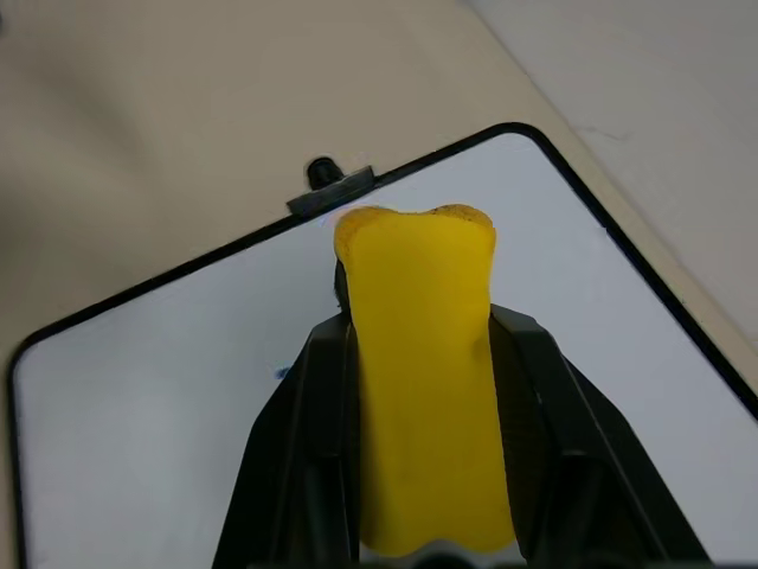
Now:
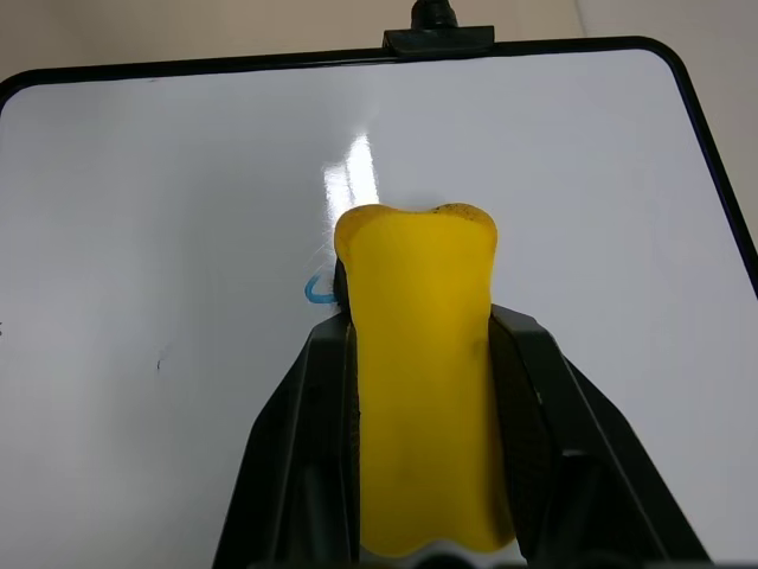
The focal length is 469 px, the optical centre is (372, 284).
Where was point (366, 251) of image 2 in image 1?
moved
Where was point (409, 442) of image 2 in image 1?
moved
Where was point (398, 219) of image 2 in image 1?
moved
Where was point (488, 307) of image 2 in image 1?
on the gripper
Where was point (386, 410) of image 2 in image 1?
moved
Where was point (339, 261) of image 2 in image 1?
on the gripper
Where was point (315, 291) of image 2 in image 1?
hidden
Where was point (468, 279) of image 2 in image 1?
moved
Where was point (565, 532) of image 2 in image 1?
on the gripper
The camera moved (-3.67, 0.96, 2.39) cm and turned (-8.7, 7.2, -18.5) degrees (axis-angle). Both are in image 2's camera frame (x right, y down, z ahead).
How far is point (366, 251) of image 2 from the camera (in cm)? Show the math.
In image 1: it moved, so can't triangulate
Depth ≈ 9.2 cm
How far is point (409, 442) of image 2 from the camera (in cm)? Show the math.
In image 1: it moved, so can't triangulate
Depth ≈ 8.1 cm
